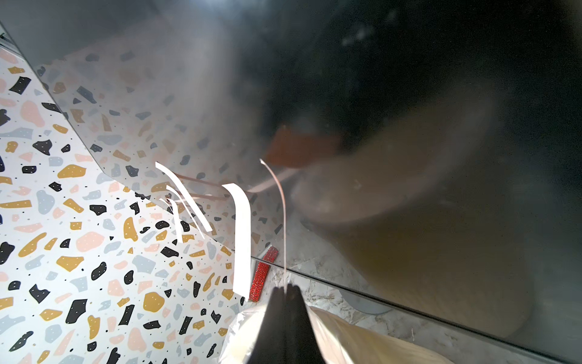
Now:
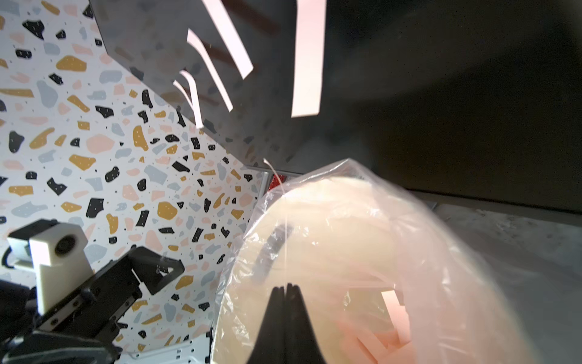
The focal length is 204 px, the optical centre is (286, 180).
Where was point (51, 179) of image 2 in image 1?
[34, 286]
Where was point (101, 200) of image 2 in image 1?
[84, 301]
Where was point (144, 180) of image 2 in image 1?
[131, 272]
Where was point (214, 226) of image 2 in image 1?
[203, 311]
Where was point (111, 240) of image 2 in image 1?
[90, 347]
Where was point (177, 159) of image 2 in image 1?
[166, 244]
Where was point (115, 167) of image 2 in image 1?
[103, 263]
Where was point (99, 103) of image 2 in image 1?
[93, 202]
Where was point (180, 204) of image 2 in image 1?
[168, 292]
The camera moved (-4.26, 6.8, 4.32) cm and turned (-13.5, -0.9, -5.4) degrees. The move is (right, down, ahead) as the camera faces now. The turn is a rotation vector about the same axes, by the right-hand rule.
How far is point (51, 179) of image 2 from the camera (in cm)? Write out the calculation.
Match in image 1: (34, 286)
Lens distortion: small, but non-square pixels can throw off triangulation
Depth: about 55.0 cm
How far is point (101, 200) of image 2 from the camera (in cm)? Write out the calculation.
Match in image 1: (84, 301)
Lens distortion: small, but non-square pixels can throw off triangulation
Depth: about 61.0 cm
